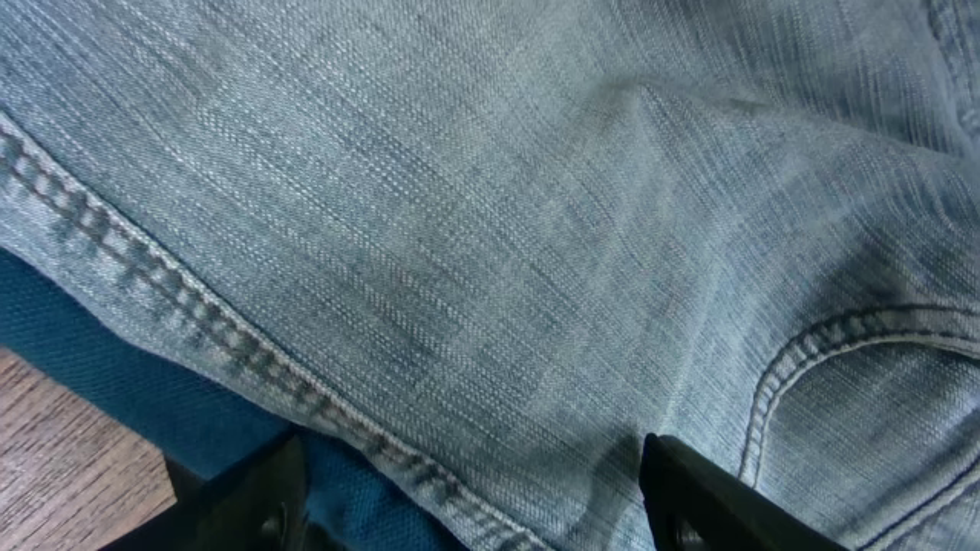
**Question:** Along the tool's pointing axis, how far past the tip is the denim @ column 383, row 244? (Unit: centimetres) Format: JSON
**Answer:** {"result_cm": 1.2}

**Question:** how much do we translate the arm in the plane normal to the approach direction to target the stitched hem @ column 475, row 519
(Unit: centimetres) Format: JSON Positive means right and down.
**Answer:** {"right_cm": -0.2, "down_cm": 0.9}

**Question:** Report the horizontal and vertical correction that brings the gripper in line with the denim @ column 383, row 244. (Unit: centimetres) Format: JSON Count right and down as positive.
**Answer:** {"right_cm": -1.8, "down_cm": -3.9}

